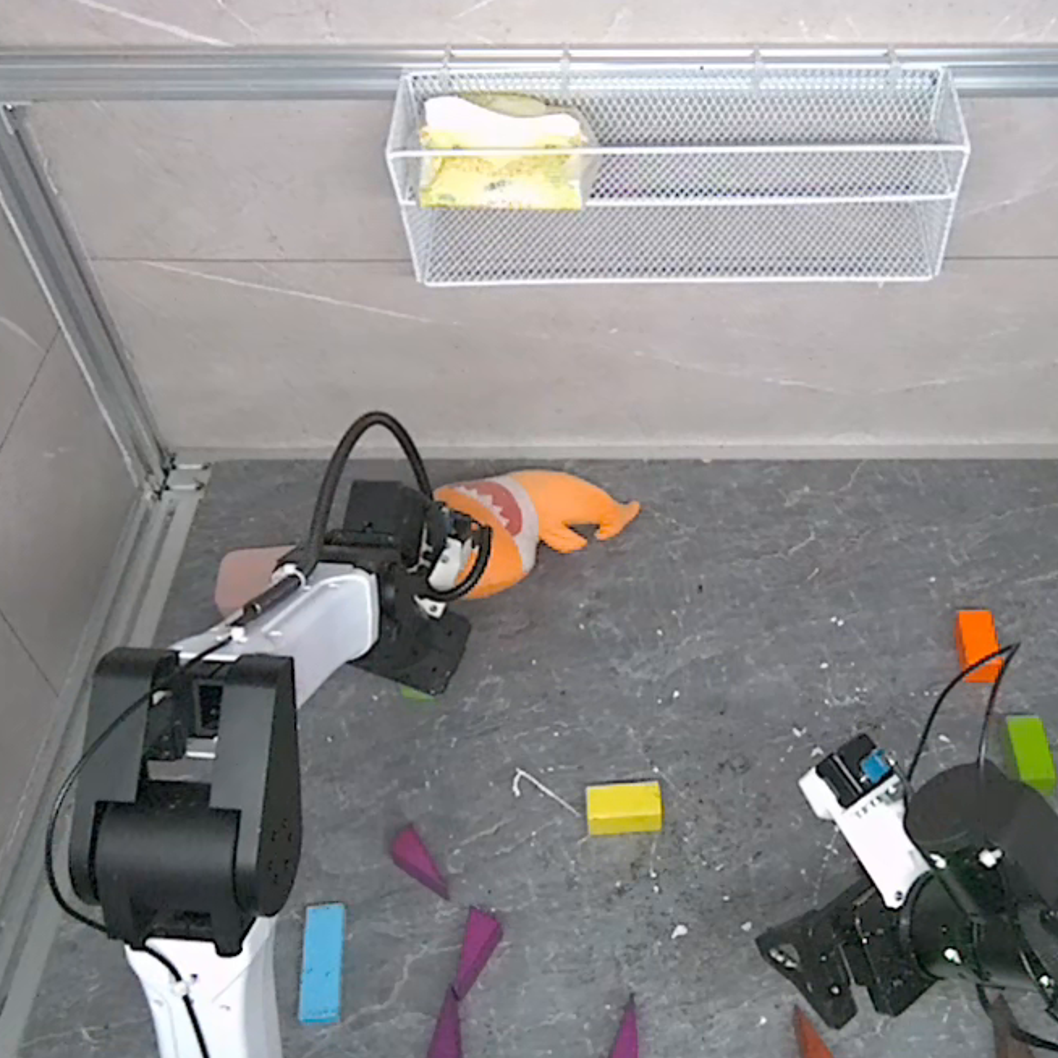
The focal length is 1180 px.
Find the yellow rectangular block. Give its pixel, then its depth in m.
(639, 809), 0.951 m
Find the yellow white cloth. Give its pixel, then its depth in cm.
(479, 151), 88.4 cm
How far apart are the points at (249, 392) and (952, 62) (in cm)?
73.9
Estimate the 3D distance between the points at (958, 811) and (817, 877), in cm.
37.4
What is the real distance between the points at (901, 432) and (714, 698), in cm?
38.9
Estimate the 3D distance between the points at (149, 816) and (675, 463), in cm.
75.0
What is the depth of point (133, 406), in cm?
119.5
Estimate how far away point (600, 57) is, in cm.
91.8
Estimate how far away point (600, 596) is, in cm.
112.3
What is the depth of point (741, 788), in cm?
99.0
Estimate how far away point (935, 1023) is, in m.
0.868
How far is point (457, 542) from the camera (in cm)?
97.2
